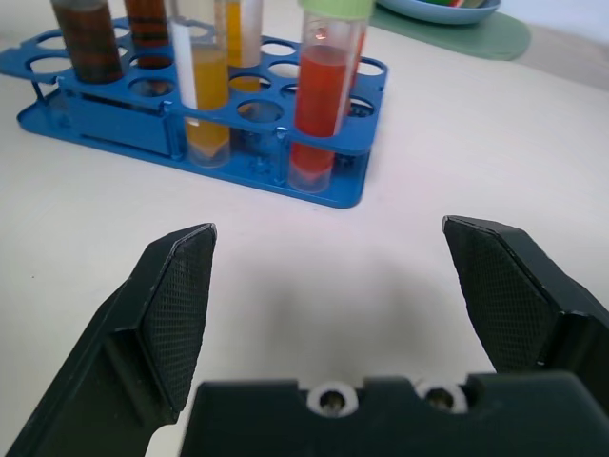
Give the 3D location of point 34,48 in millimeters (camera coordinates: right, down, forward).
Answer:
(-173, -117, 241)

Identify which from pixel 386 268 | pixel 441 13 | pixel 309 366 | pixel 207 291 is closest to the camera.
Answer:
pixel 207 291

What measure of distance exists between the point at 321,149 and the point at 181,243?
139mm

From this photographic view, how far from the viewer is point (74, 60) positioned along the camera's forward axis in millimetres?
212

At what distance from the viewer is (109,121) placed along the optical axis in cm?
22.7

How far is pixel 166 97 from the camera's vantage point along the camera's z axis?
0.709 feet

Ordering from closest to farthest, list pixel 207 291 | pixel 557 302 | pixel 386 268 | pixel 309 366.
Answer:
pixel 557 302 < pixel 207 291 < pixel 309 366 < pixel 386 268

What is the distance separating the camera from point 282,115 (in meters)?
0.222

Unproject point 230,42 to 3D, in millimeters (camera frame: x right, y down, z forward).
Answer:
(-45, -121, 242)

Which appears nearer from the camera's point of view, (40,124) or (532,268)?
(532,268)

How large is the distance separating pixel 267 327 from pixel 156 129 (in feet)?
0.446

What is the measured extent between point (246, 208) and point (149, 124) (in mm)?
77

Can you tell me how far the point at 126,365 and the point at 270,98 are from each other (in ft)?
0.643

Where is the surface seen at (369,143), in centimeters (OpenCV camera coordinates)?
(3.9, -4.7, 20.8)

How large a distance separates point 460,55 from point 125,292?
479mm

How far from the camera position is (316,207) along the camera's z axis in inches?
9.17

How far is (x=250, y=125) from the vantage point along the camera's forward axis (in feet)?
0.680

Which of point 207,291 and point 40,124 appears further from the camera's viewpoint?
point 40,124

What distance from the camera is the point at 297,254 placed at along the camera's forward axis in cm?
20.6

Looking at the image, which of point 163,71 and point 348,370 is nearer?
point 348,370

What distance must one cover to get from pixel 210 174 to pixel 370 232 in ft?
0.347

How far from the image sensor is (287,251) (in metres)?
0.207

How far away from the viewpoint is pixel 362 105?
0.245 meters
